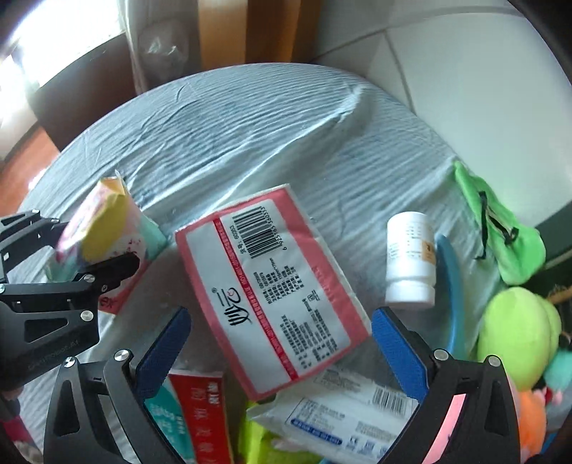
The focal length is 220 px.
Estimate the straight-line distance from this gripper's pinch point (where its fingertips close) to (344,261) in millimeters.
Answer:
77

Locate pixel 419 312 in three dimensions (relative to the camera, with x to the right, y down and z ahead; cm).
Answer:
(12.6, 6.4, 16.7)

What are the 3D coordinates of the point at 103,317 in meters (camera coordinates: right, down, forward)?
(-0.154, 0.064, 0.135)

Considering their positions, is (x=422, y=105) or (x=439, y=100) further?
(x=422, y=105)

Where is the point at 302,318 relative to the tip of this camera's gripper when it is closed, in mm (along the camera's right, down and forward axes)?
(10, 4, -16)

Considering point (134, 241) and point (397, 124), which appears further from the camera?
point (397, 124)

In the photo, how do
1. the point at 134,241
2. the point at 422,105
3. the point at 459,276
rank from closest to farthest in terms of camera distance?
the point at 134,241
the point at 459,276
the point at 422,105

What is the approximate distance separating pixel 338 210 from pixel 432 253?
9.5cm

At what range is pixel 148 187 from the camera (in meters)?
0.187

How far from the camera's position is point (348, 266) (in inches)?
7.13

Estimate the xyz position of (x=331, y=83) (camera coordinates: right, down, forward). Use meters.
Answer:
(0.084, -0.275, 0.300)

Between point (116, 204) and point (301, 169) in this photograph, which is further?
point (301, 169)

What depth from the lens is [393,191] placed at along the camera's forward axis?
0.219 meters

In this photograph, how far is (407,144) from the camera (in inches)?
10.22

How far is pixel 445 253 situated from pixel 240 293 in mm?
198

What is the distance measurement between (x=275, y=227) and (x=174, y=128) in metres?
0.205

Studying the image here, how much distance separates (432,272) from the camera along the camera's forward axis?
0.141 m

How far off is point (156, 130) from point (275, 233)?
0.223 meters

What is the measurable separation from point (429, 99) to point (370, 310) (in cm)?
39.3

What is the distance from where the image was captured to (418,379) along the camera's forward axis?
5.7cm

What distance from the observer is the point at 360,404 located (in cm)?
9.4

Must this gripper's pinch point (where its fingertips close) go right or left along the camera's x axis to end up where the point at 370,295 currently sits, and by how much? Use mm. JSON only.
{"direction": "right", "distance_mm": 74}

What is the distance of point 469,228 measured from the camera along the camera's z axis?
0.217 meters

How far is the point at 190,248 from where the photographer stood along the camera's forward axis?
0.121 m

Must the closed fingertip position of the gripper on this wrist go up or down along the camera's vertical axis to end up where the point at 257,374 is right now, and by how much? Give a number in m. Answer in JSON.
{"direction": "down", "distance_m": 0.033}

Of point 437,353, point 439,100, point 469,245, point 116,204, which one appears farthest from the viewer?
point 439,100
